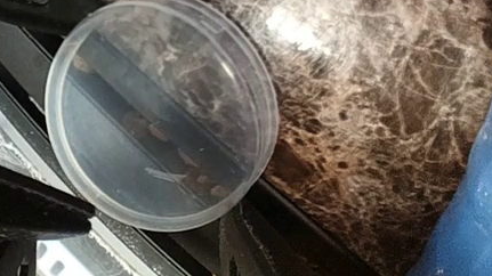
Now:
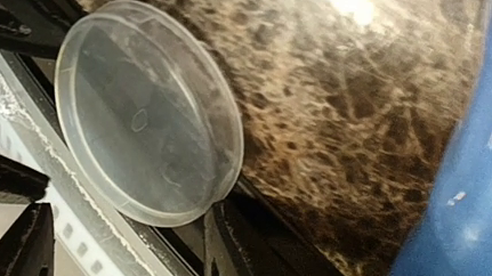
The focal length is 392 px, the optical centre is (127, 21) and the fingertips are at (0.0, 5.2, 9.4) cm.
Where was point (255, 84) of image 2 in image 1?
[311, 110]
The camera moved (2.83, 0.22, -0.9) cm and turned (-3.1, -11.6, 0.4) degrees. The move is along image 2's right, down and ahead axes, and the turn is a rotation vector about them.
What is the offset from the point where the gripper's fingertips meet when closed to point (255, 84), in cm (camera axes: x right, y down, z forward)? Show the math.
Same point in image 1: (311, 110)
Lens distortion: too large to triangulate
Estimated depth ≈ 7.8 cm
Right of the camera ≈ 2.7 cm
Down from the camera ≈ 1.3 cm
Offset = (right, down, depth) − fingertips = (2.7, 1.3, 7.8) − (0.0, 5.2, 9.4) = (2.7, -3.9, -1.6) cm
Between the fingers? no
